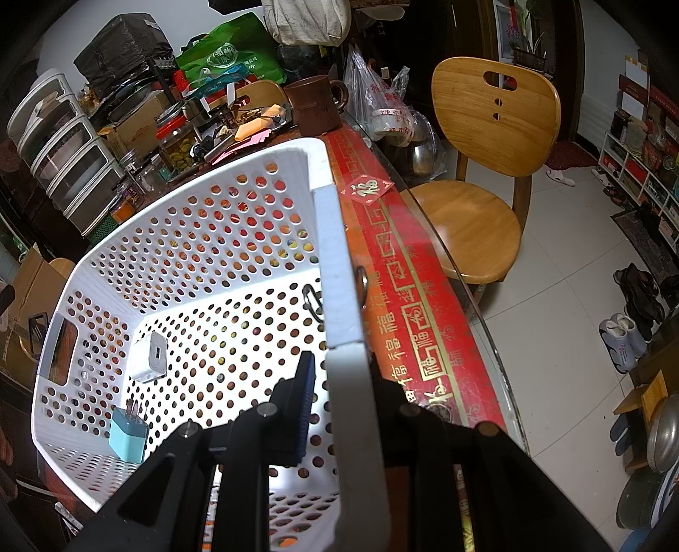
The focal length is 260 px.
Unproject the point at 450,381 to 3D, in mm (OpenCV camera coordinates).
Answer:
(82, 65, 168)

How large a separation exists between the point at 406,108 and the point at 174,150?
2.201ft

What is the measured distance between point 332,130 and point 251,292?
396 millimetres

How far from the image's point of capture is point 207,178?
161 mm

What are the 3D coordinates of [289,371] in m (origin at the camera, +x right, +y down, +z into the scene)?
(-0.037, 0.061, 0.192)

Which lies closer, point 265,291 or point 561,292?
point 265,291

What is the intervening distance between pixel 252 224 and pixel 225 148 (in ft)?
1.45

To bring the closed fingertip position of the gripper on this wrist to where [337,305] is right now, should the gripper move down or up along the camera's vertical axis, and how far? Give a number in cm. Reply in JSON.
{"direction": "up", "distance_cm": 3.3}

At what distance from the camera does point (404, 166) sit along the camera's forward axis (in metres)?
0.82

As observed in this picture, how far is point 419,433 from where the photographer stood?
0.07 metres

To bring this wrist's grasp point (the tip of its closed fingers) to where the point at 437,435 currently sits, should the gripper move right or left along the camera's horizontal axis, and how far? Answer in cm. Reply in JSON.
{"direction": "right", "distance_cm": 2.9}

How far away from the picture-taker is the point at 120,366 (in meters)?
0.23

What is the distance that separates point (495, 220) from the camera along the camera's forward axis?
0.69m

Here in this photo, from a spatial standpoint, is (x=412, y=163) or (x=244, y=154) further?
(x=412, y=163)

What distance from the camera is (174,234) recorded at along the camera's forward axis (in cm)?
19.2

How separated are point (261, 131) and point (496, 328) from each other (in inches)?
40.40

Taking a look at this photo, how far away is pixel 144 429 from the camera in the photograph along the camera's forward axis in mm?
180

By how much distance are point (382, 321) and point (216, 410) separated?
158mm

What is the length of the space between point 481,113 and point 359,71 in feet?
1.25

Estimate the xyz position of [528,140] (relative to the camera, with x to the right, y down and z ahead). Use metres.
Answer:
(0.527, -0.417, 0.481)

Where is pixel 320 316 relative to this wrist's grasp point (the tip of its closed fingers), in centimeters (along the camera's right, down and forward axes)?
(-1.5, -1.6, 8.2)

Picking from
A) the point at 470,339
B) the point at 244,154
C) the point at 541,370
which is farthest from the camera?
the point at 541,370

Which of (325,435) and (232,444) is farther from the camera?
(325,435)

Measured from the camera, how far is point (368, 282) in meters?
0.23

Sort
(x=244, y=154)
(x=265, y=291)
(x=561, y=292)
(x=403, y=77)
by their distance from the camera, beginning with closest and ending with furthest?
(x=265, y=291) → (x=244, y=154) → (x=403, y=77) → (x=561, y=292)

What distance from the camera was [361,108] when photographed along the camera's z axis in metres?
0.64

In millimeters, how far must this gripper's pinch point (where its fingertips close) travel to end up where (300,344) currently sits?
79
